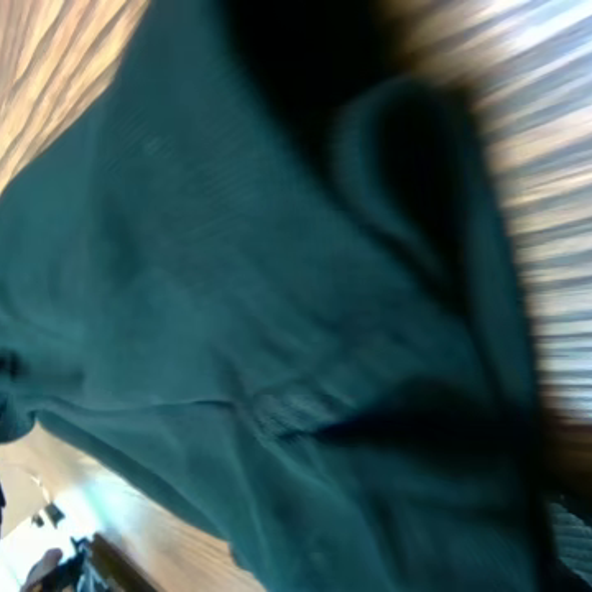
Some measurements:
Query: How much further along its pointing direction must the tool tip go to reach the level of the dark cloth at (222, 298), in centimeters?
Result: about 2.5 cm
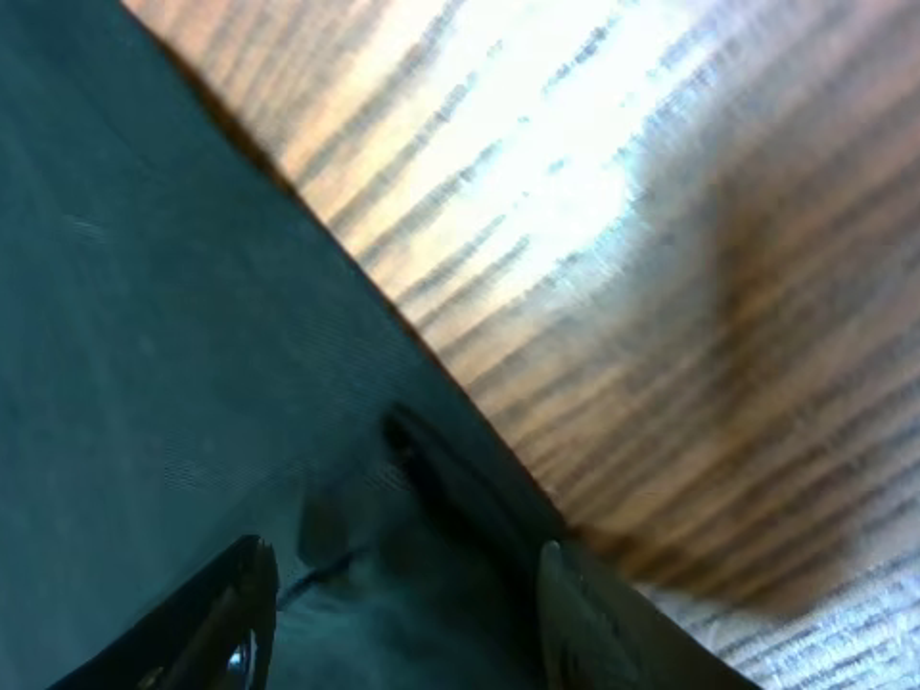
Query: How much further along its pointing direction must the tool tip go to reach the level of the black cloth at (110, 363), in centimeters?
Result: about 5.1 cm
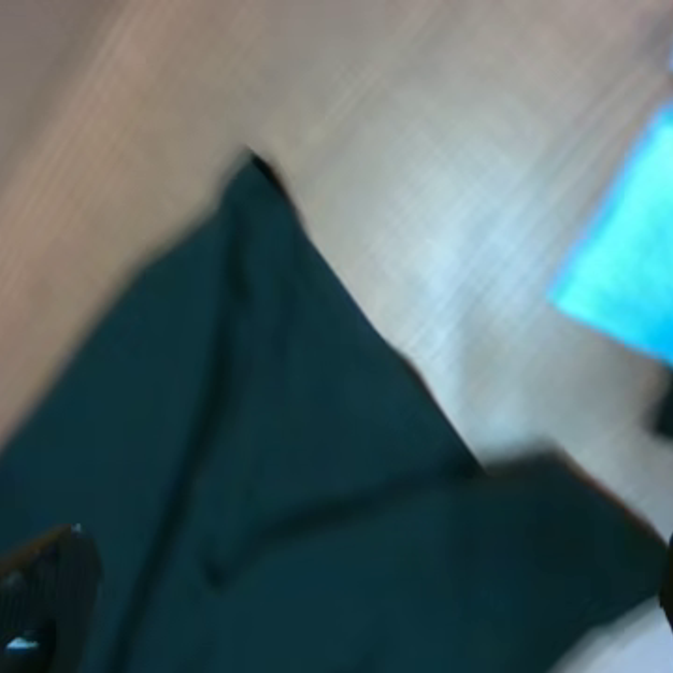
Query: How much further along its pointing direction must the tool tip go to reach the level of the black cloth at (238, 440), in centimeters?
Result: about 22.8 cm
